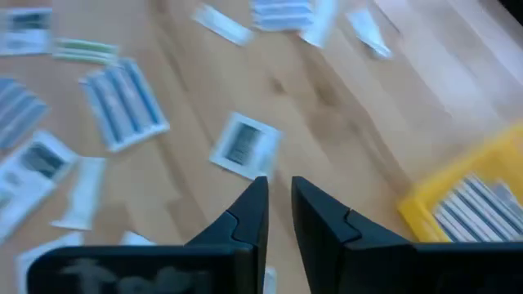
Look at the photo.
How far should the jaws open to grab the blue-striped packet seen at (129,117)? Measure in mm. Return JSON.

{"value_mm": 56}

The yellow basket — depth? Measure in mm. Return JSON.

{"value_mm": 240}

